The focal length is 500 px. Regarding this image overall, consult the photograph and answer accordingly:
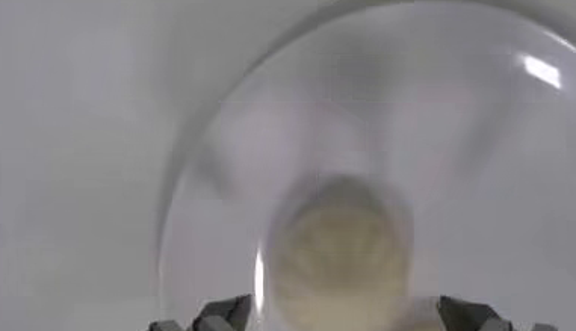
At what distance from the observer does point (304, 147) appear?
11.45 inches

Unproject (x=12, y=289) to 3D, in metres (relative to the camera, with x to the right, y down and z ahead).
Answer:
(-0.160, 0.073, 0.296)

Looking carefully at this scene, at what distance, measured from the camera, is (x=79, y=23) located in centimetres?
29.6

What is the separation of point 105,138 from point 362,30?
0.16 m

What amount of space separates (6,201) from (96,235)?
53 millimetres

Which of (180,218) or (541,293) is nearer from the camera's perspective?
(180,218)

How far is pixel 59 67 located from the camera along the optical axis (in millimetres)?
296

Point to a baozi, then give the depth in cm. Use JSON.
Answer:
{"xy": [340, 250], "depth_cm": 29.9}

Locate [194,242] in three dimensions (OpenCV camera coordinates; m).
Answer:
(-0.052, 0.043, 0.280)

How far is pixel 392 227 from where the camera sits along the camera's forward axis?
0.987 feet

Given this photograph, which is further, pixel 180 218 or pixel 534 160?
pixel 534 160

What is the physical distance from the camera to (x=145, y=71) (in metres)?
0.30

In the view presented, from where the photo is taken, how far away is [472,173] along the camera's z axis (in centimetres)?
30.1

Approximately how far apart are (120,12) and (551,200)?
0.28 meters

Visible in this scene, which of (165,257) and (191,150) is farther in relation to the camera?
(191,150)

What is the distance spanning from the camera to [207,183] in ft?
0.91

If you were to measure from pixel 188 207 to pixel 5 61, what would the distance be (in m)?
0.14

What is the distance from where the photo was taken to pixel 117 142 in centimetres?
29.8
